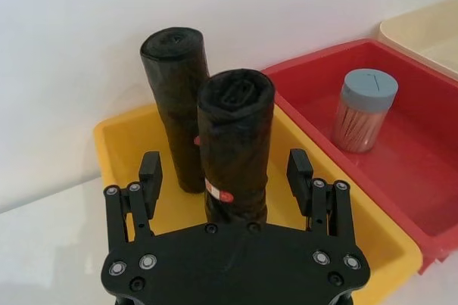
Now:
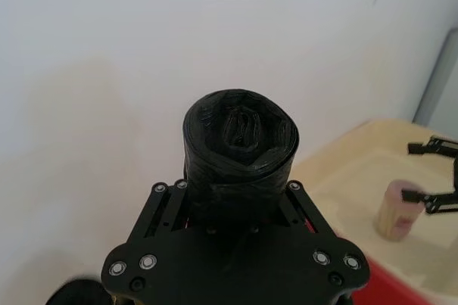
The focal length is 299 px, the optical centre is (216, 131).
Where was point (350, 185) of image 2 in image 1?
[457, 57]
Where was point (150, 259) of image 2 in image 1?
on the gripper
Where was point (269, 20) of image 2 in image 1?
out of view
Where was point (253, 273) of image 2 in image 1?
on the gripper
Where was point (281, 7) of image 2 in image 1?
out of view
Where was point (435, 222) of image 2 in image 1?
out of view
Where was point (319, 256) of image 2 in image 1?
on the gripper
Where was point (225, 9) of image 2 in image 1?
out of view
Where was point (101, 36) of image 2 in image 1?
out of view
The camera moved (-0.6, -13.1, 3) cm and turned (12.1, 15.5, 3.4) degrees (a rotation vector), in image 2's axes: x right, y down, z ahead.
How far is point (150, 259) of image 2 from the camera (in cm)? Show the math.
In image 1: it moves with the camera, so can't triangulate
Depth ≈ 11.2 cm
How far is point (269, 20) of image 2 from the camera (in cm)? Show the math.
In image 1: out of view, so can't triangulate
Depth ≈ 32.0 cm
